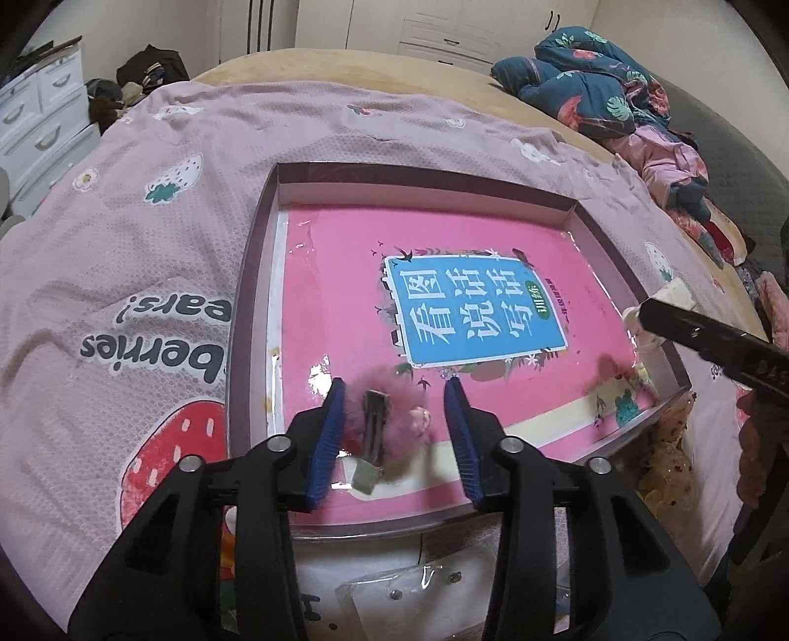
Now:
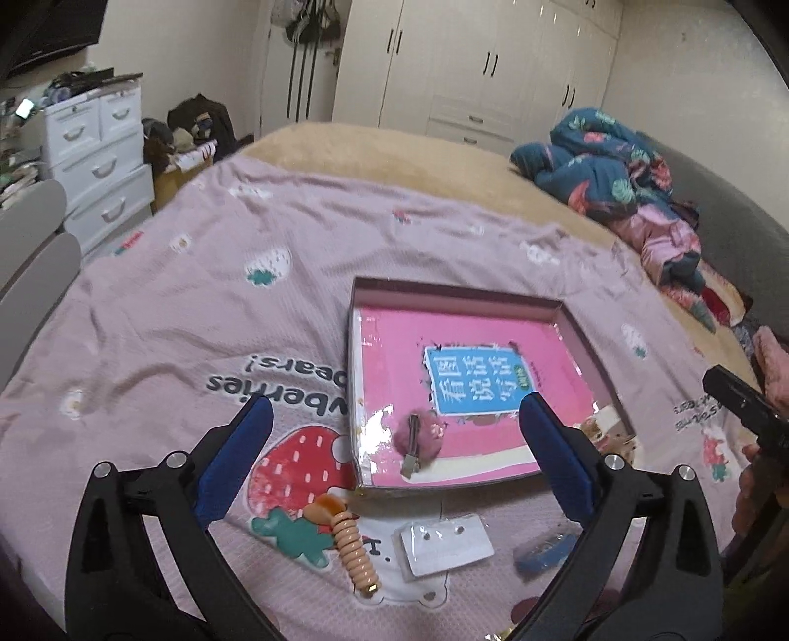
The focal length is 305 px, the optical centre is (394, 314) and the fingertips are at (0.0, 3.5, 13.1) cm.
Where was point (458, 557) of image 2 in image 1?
[455, 621]
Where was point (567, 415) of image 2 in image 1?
[604, 357]
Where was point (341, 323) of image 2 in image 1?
[249, 228]
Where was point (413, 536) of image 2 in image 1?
[372, 595]
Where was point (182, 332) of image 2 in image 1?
[61, 284]
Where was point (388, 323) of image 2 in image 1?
[328, 227]
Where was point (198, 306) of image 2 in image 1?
[84, 246]
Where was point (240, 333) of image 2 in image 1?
[121, 270]
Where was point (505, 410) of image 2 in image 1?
[519, 352]
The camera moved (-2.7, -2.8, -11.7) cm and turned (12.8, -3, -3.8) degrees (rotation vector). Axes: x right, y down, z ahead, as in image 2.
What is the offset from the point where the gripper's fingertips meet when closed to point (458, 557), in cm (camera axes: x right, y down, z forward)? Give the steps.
Same point in image 1: (455, 621)
Lens distortion: too large to triangulate
Depth by eye ≈ 16.1 cm
Right of the camera ≈ 4.6 cm
Down from the camera ≈ 17.3 cm
Offset = (right, down, depth) - fingertips = (4.6, 17.3, 16.1) - (0.0, 3.5, 13.1) = (4.6, 13.8, 3.0) cm
If I closed now, would that point be between the fingertips? no
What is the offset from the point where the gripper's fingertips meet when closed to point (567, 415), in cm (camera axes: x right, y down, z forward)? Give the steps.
Same point in image 1: (604, 357)
Lens distortion: noticeable, but triangulation still works here
Without the rotation = (604, 357) rotated by (-12.8, 3, 3.8) degrees = (638, 450)
Disparity in x = 638 - 567 = 71 px
Pixels from centre = 638 - 394 = 244 px
Depth = (focal length · move right - pixels from centre · move ahead) / disparity = (305 · (-2.7) - 244 · (-11.7)) / 71 = (-823.5 - (-2854.8)) / 71 = 2031.3 / 71 = 28.6 cm
Right of the camera ≈ 19.4 cm
Down from the camera ≈ 11.3 cm
Offset = (right, down, depth) - fingertips = (19.4, 11.3, 28.6) - (0.0, 3.5, 13.1) = (19.4, 7.8, 15.5) cm
If I closed now, would that point be between the fingertips? no
